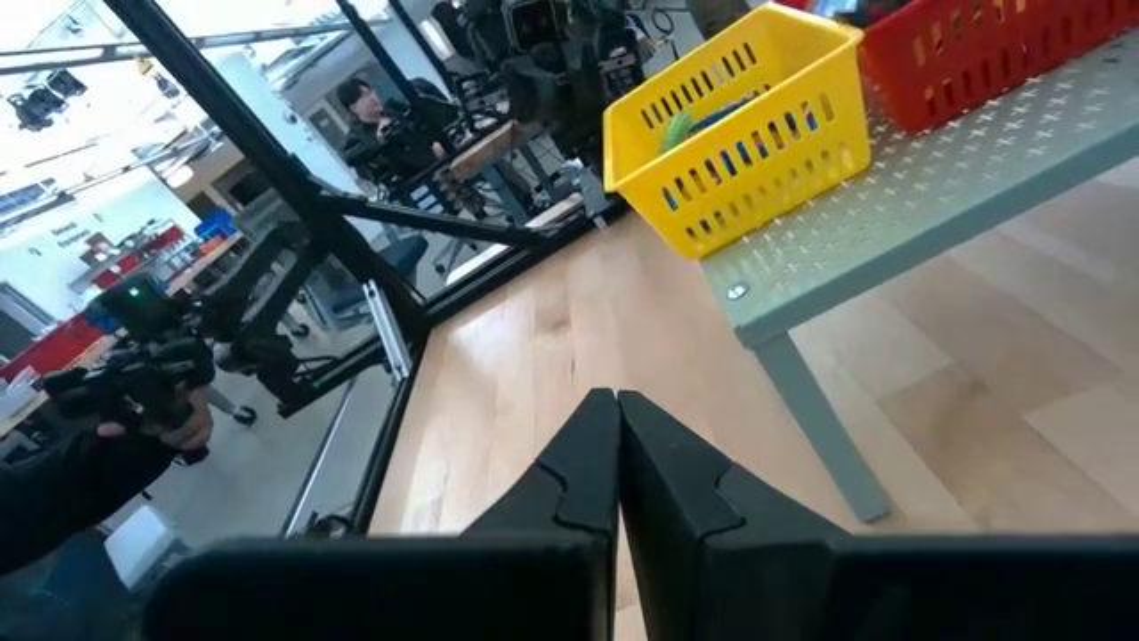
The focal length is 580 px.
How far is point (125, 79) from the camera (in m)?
3.836
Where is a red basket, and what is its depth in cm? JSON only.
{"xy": [954, 50], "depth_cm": 22.5}
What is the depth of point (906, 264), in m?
0.214
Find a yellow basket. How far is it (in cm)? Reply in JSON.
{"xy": [785, 148], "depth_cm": 24.0}
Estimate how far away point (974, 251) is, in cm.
36.6
